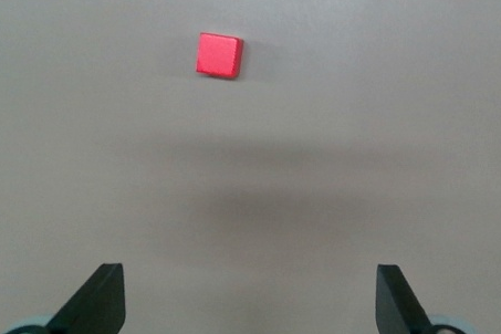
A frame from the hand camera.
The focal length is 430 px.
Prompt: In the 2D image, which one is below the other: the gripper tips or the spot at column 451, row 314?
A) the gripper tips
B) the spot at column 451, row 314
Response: B)

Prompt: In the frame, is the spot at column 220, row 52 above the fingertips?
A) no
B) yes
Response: B)

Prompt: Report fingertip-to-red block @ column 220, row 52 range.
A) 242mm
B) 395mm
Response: B)

